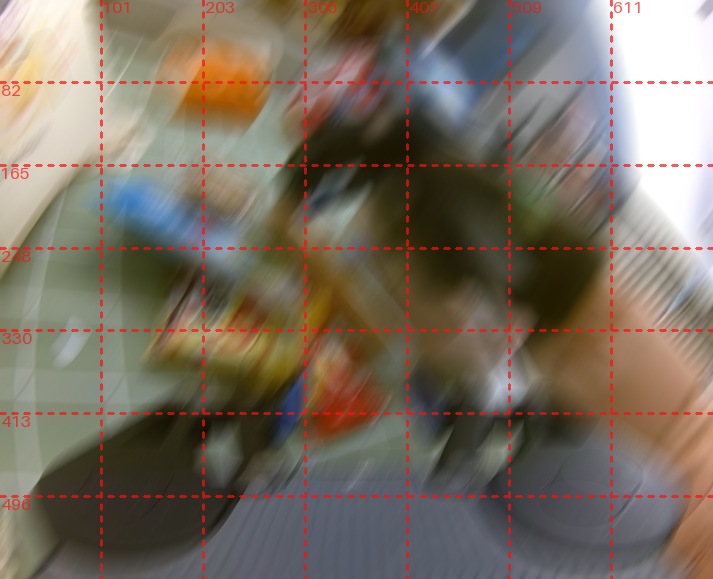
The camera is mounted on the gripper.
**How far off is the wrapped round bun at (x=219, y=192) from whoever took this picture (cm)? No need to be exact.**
I'd say 22 centimeters.

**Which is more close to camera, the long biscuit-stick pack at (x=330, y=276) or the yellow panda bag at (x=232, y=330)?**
The yellow panda bag, by the look of it.

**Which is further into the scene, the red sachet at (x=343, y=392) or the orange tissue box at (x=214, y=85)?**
Farther: the orange tissue box

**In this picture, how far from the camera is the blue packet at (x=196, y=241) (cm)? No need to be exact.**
It's 17 centimeters away.

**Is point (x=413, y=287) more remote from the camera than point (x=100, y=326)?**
Yes.

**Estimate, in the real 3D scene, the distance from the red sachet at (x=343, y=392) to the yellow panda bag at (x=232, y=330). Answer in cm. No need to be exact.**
Somewhere around 8 centimeters.

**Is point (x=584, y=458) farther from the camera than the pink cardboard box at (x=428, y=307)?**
No.

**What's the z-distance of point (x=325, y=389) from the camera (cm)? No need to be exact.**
Maybe 20 centimeters.

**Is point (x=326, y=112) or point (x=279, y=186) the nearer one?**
That would be point (x=279, y=186).

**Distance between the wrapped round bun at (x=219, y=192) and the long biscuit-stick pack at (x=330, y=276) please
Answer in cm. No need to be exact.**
About 10 centimeters apart.

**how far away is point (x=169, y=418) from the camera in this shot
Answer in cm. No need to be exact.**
8 centimeters from the camera.

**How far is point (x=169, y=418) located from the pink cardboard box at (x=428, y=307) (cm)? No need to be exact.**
Straight line: 26 centimeters.

